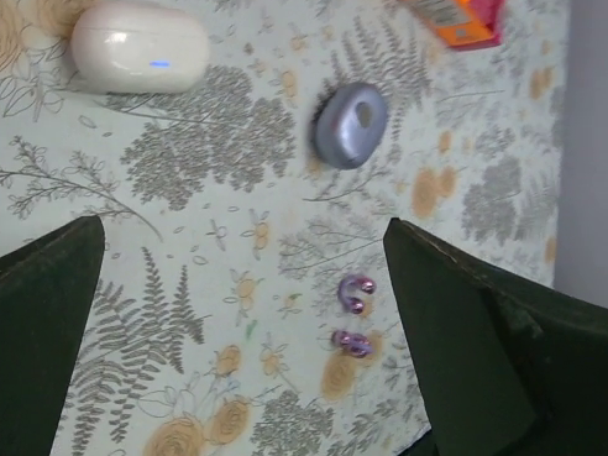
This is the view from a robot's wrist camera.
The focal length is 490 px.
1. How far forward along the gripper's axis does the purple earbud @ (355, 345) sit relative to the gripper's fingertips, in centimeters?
4.7 centimeters
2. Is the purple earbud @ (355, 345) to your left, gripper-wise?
No
